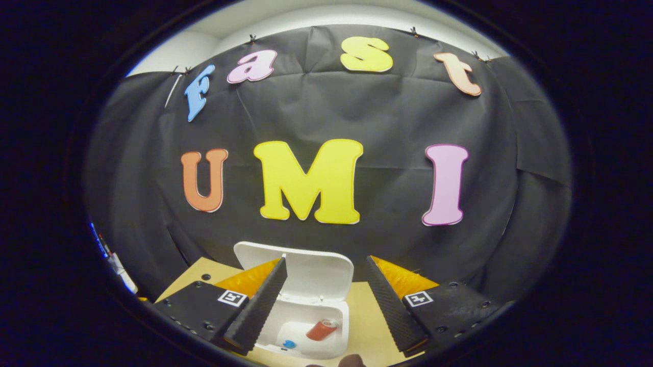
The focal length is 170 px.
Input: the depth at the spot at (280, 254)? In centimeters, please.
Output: 19.6 cm
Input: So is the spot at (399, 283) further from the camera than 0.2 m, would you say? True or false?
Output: false
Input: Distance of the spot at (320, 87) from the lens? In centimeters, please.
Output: 44.2 cm
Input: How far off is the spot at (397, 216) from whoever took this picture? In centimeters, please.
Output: 47.4 cm
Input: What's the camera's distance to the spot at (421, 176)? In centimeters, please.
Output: 44.1 cm
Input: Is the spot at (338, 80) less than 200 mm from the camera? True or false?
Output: false
